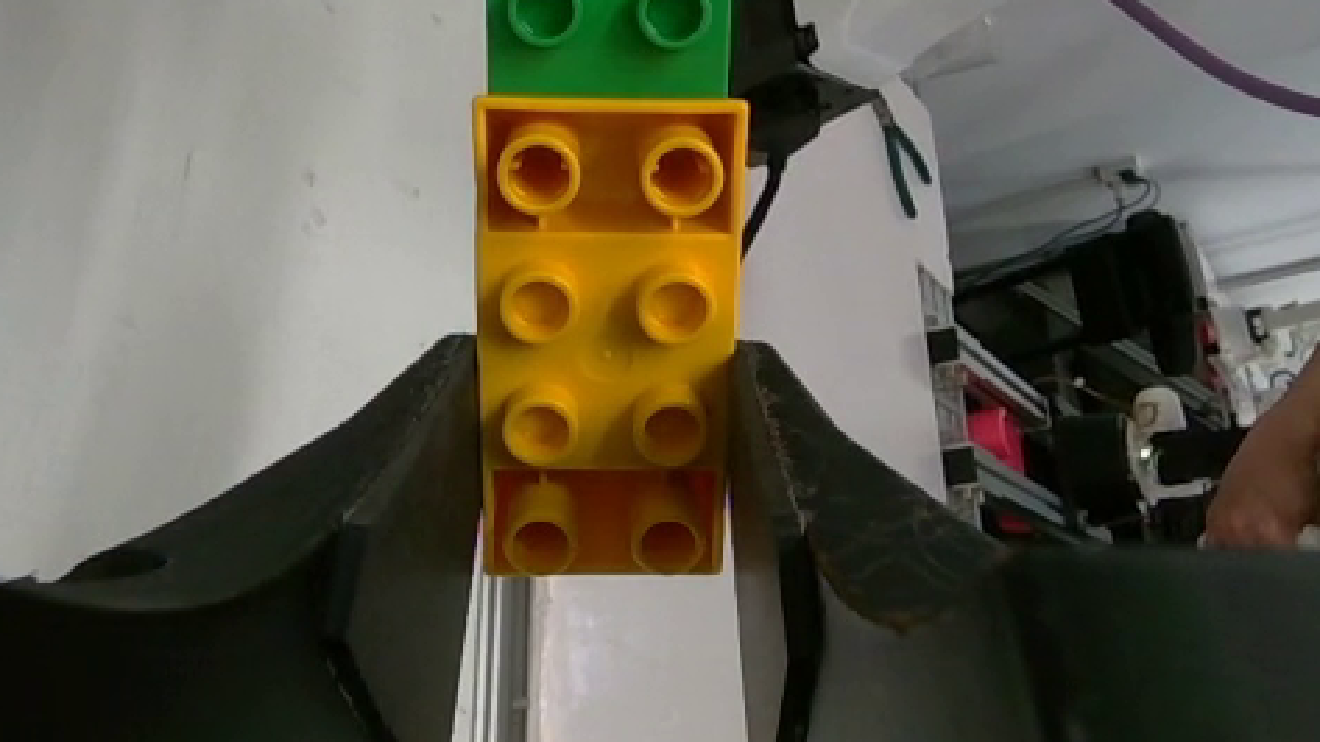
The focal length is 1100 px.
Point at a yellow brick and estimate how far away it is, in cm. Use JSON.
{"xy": [606, 277], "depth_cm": 13.1}
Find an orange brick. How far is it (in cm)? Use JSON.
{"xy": [606, 525], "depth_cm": 14.2}
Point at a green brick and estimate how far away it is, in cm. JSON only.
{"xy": [609, 15], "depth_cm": 14.0}
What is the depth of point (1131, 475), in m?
1.054
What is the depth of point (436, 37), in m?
0.506
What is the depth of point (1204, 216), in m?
2.486
